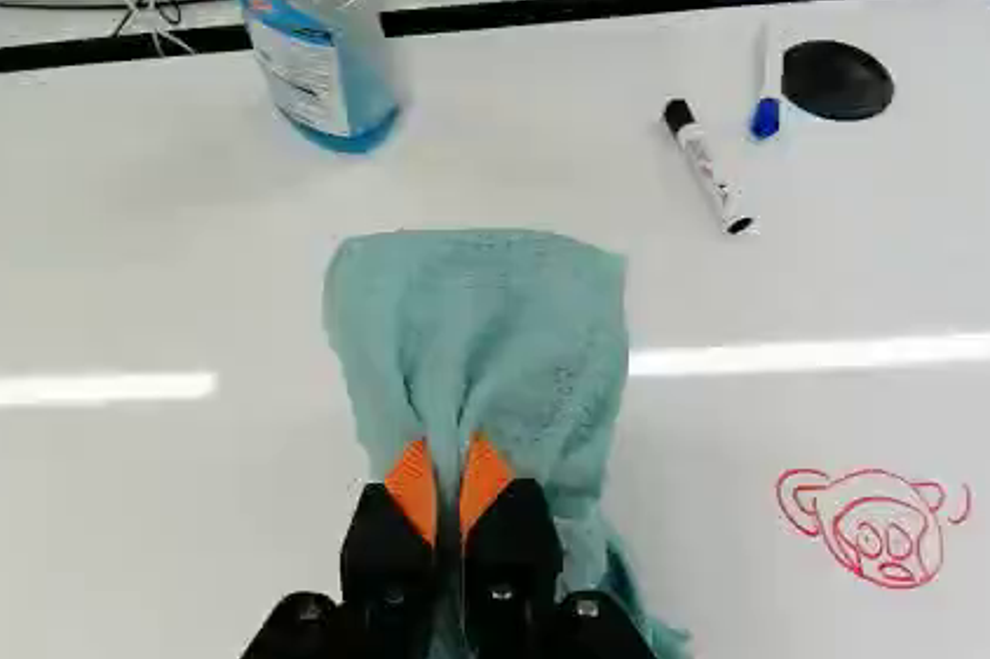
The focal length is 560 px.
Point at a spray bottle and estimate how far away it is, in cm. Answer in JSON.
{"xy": [308, 57], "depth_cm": 36.2}
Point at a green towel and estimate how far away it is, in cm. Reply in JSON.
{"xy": [482, 336], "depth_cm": 15.5}
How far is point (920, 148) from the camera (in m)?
0.411
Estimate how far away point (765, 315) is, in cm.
36.3
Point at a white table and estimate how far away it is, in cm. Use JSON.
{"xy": [97, 582], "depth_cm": 31.4}
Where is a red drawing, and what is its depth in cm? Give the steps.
Position in the image: (880, 528)
Edges: (780, 506), (943, 541)
Apparent size = √((943 - 780)² + (541 - 506)²) = 167 px
Real size ≈ 8.8 cm
Depth = focal length · real size / apparent size = 560 · 8.8 / 167 = 29.5 cm
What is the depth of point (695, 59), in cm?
45.8
